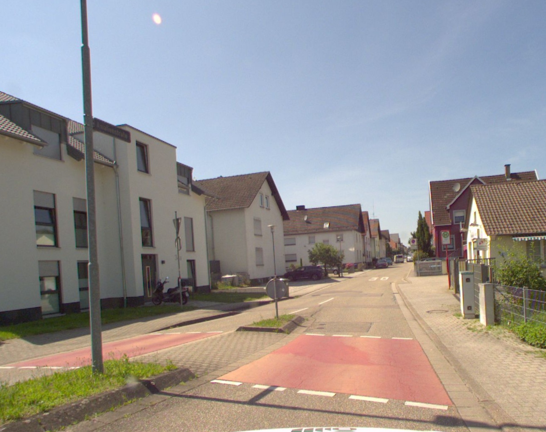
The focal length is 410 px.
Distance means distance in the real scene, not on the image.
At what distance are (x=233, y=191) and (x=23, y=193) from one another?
77.5 ft

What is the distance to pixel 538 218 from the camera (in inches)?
878

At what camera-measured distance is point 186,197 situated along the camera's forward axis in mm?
28270

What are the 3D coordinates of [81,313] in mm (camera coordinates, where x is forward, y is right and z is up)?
(18726, -8360, -4336)

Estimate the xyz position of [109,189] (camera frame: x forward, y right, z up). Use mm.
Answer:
(20999, -7718, 1132)

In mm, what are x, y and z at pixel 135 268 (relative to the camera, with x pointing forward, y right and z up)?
(20276, -6453, -2563)

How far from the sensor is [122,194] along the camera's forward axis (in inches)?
818

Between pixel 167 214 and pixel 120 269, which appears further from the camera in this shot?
pixel 167 214

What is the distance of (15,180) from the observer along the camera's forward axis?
17.1 metres

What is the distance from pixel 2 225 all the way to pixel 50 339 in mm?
6321

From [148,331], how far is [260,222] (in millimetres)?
27476

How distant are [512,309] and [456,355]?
2942 mm

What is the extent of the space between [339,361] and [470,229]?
91.4ft

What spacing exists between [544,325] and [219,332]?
7840 mm

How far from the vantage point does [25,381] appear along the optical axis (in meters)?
6.79

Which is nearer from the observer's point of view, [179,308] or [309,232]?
[179,308]

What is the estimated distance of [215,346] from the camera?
28.6ft

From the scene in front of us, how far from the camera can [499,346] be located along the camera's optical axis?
730 cm

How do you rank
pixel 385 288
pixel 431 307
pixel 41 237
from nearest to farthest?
pixel 431 307, pixel 41 237, pixel 385 288

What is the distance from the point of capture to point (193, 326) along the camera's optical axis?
13508 millimetres

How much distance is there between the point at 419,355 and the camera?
703 centimetres

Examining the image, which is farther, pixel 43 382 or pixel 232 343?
pixel 232 343

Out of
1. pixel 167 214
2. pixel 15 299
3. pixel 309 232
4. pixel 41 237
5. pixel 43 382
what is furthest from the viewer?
pixel 309 232
